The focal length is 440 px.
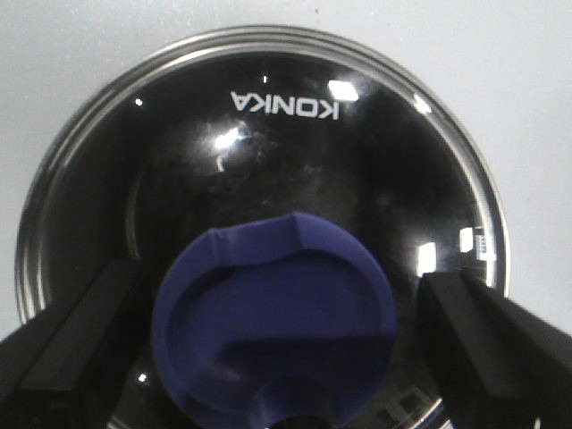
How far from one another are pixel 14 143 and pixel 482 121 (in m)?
0.253

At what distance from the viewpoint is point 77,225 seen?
15.9 cm

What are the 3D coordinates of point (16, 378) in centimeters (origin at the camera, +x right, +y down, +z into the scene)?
(-4.3, 2.9, 7.0)

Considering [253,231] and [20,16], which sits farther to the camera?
[20,16]

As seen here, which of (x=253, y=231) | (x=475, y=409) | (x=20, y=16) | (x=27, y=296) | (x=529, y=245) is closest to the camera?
(x=475, y=409)

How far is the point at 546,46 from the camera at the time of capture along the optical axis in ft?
0.801

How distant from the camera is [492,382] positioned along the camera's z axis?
7.4 centimetres

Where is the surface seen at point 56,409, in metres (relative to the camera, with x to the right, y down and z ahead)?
(-0.036, 0.034, 0.070)

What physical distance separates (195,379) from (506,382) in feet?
0.215

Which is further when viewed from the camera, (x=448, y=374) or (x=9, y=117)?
(x=9, y=117)

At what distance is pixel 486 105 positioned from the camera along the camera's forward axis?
0.245 m

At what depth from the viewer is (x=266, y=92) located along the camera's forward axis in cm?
15.7

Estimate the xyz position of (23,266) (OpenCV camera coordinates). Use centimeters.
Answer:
(-8.8, 2.4, 14.7)

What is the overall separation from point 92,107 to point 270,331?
9.7cm

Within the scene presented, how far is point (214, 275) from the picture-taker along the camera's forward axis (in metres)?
0.104

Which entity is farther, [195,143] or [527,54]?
[527,54]

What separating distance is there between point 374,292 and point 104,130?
0.107 m

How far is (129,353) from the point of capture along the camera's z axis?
0.307 ft

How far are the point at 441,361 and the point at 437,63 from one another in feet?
0.622

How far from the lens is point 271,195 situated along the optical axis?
0.164 meters

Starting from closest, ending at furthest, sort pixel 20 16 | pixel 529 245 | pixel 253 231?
1. pixel 253 231
2. pixel 20 16
3. pixel 529 245

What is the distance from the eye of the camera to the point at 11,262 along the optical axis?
0.786 ft

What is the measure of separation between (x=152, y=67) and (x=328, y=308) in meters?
0.099
